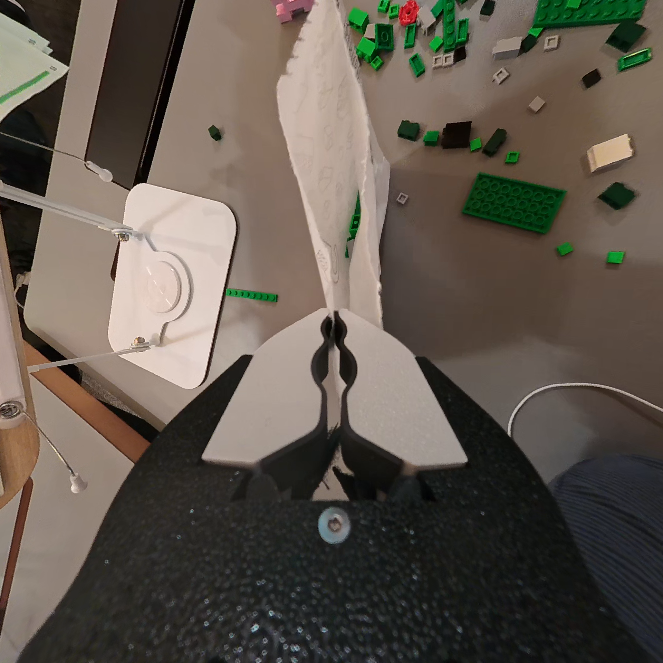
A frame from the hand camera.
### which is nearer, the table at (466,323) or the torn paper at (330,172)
torn paper

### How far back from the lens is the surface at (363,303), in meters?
0.137

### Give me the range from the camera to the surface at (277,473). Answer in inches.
2.6

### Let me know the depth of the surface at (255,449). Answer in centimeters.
6.6

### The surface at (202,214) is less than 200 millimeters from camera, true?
No

